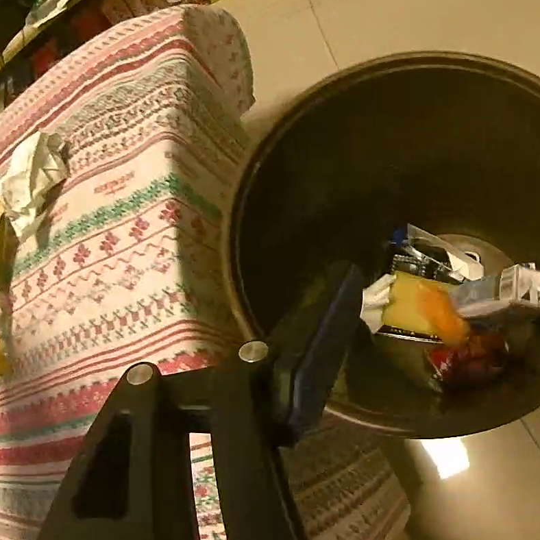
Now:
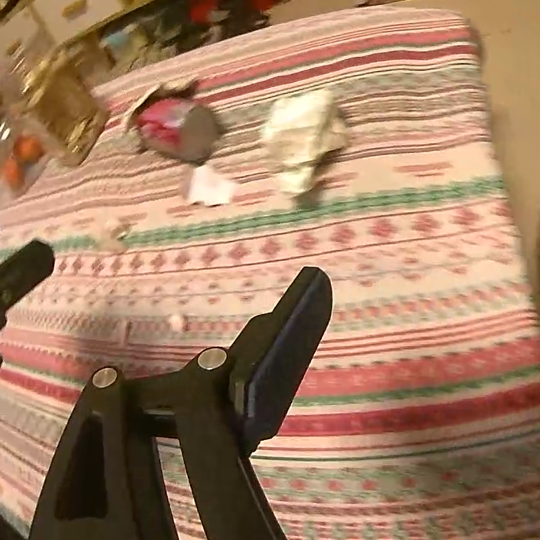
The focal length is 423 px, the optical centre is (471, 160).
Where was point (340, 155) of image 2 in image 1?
[61, 189]
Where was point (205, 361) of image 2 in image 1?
on the gripper
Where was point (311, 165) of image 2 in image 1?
[33, 206]
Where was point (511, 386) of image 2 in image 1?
hidden
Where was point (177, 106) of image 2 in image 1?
out of view
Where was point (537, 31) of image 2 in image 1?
out of view
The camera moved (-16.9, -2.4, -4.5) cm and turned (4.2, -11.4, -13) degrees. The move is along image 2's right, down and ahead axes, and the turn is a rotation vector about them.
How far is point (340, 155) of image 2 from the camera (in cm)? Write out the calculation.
Match in image 1: (61, 189)
Lens distortion: too large to triangulate
Estimated depth ≈ 31.3 cm
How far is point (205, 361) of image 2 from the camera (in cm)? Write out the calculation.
Match in image 1: it moves with the camera, so can't triangulate
Estimated depth ≈ 6.7 cm
